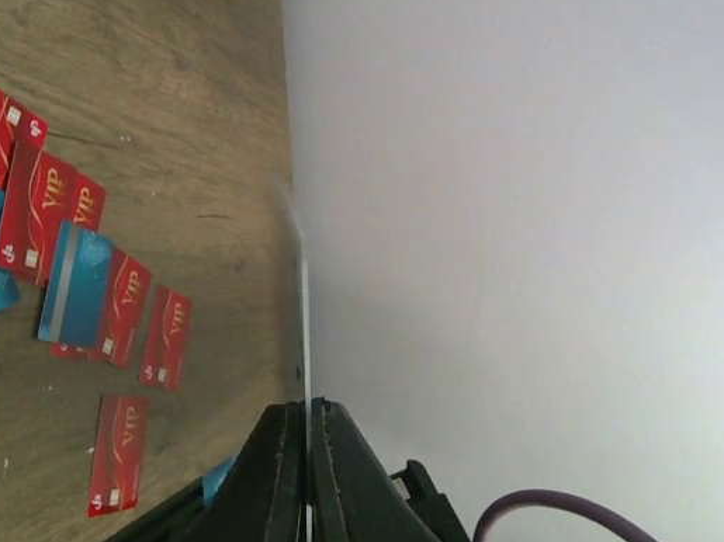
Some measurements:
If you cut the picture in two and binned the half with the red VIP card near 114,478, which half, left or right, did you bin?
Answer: Left
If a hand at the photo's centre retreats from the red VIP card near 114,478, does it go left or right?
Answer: Right
